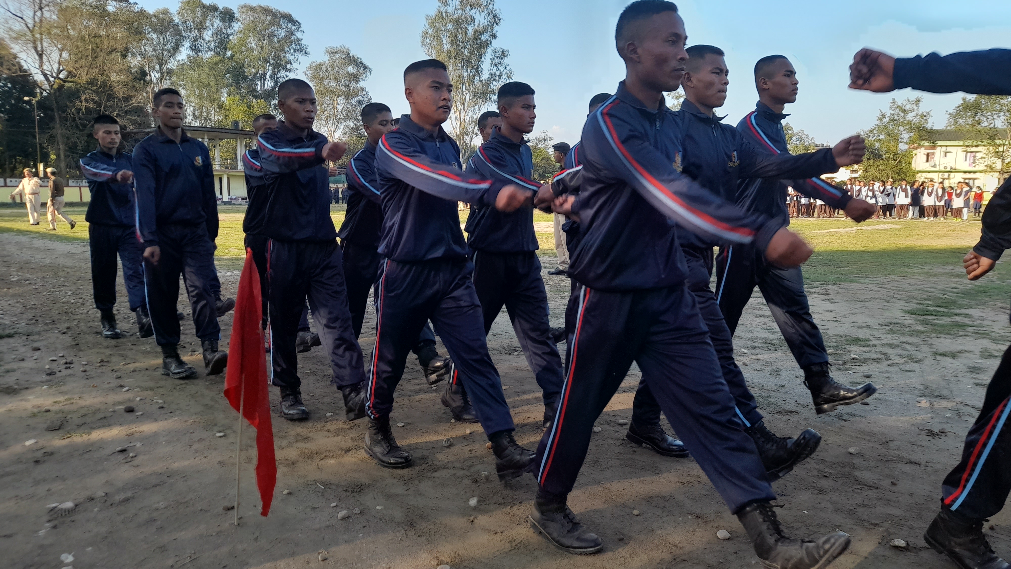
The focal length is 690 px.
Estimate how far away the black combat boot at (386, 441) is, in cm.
420.7
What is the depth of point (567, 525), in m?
3.182
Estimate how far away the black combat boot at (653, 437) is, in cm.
430.5
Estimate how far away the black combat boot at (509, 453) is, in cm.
381.1
